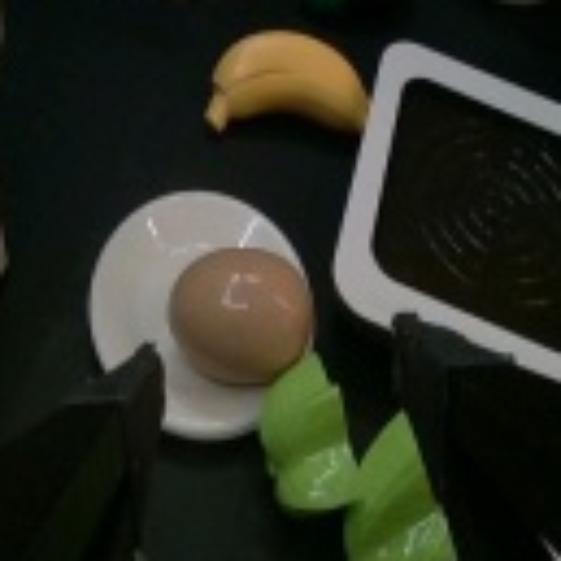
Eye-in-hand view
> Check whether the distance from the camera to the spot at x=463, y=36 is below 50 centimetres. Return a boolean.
true
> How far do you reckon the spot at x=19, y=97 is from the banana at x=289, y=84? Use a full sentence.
The estimated distance from the banana at x=289, y=84 to the spot at x=19, y=97 is 13.0 centimetres.
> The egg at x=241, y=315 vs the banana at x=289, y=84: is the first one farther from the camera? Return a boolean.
false
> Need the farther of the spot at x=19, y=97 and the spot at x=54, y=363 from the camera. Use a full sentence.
Between the spot at x=19, y=97 and the spot at x=54, y=363, the object deeper in the scene is the spot at x=19, y=97.
